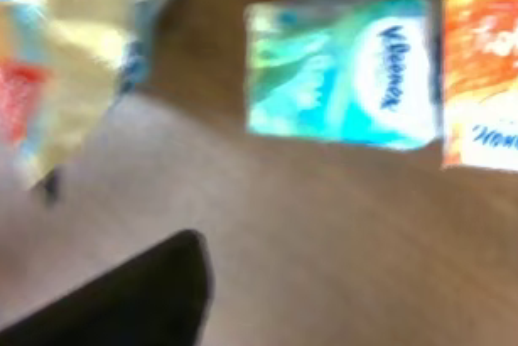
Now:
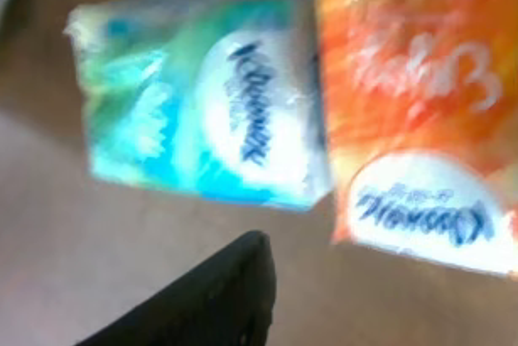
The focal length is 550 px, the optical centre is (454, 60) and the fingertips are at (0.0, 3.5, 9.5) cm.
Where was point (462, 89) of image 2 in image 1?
out of view
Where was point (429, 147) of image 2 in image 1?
out of view
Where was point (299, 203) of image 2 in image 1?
[415, 142]
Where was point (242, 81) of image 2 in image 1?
[386, 51]
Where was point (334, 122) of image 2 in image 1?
[454, 78]
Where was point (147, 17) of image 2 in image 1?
[308, 10]
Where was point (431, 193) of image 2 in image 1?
out of view
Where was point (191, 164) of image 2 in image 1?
[339, 113]
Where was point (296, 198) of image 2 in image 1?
[414, 138]
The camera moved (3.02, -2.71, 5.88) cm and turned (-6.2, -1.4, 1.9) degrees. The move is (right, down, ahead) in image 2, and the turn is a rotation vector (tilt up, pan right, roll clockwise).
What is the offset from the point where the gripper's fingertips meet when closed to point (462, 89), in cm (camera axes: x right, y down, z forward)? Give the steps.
Same point in image 1: out of view, so can't triangulate
Depth by eye ≈ 10.4 cm
Right of the camera = (x - centre x) × depth / focal length = (462 - 454) × 10.4 / 550 = 0.2 cm
Down from the camera = (y - centre y) × depth / focal length = (89 - 60) × 10.4 / 550 = 0.5 cm
From the fingertips = (right, down, depth) - fingertips = (0.2, 0.5, 10.4) - (0.0, 3.5, 9.5) = (0.2, -3.0, 0.9) cm
Between the fingers? no
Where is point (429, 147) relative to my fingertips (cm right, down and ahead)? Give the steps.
Same point in image 1: out of view, so can't triangulate
Depth by eye ≈ 10.8 cm
Right of the camera = (x - centre x) × depth / focal length = (429 - 454) × 10.8 / 550 = -0.5 cm
Down from the camera = (y - centre y) × depth / focal length = (147 - 60) × 10.8 / 550 = 1.7 cm
From the fingertips = (right, down, depth) - fingertips = (-0.5, 1.7, 10.8) - (0.0, 3.5, 9.5) = (-0.5, -1.8, 1.3) cm
Between the fingers? no
